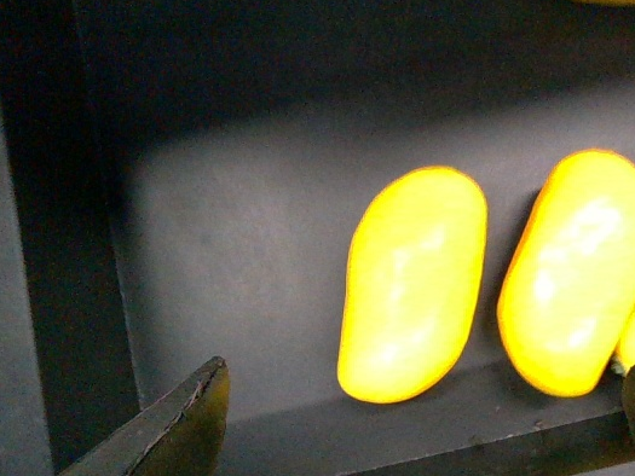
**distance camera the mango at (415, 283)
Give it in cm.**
It's 18 cm away.

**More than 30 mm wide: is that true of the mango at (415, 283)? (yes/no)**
yes

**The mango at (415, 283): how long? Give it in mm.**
It measures roughly 94 mm.

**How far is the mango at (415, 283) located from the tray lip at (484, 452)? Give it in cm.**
8 cm or so.

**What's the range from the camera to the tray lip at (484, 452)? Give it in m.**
0.20 m or so.

